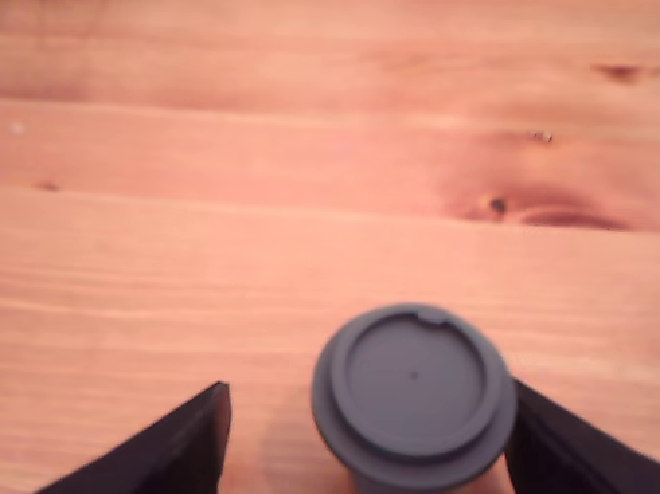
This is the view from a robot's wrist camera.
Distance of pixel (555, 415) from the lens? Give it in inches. 4.2 inches
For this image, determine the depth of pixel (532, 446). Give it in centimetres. 10.9 centimetres
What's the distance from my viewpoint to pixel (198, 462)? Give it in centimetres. 11.1 centimetres
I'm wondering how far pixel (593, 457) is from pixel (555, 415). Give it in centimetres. 1.6 centimetres
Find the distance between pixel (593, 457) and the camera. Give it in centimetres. 9.2 centimetres
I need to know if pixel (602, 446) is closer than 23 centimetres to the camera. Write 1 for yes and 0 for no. 1
